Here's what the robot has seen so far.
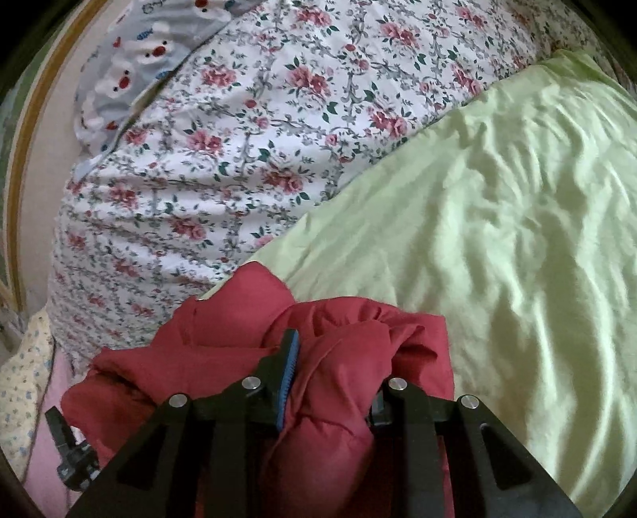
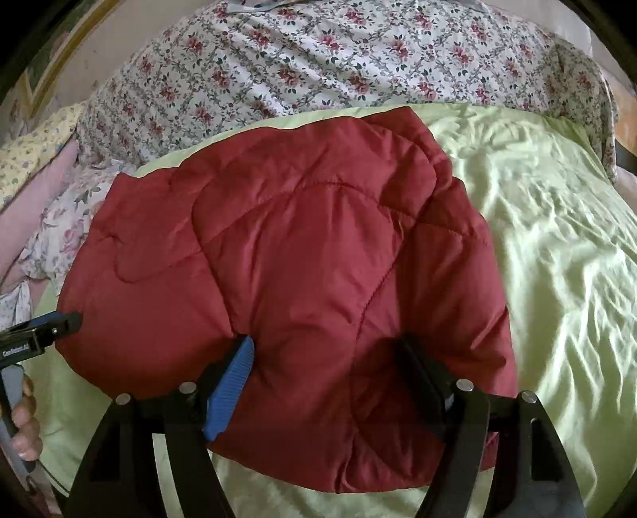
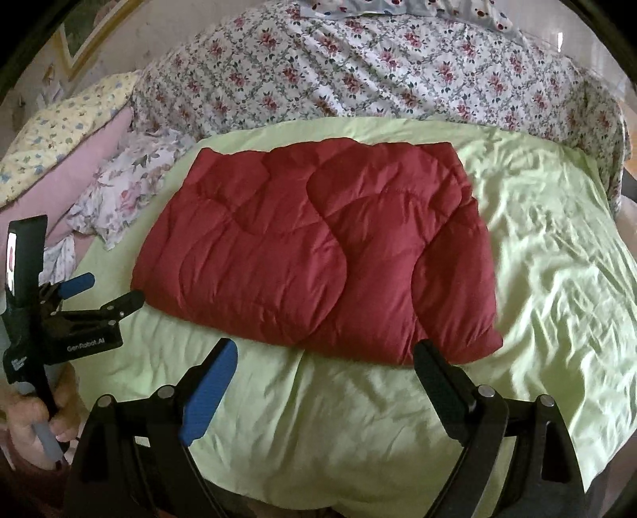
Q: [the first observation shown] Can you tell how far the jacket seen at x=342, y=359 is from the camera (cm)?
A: 8.8cm.
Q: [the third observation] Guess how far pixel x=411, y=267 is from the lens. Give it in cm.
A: 22.0cm.
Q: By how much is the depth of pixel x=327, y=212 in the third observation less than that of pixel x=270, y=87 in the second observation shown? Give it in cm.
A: 13.8cm.
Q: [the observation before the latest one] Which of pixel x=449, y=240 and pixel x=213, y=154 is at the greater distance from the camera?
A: Pixel x=213, y=154.
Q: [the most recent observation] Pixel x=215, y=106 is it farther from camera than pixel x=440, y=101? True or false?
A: True.
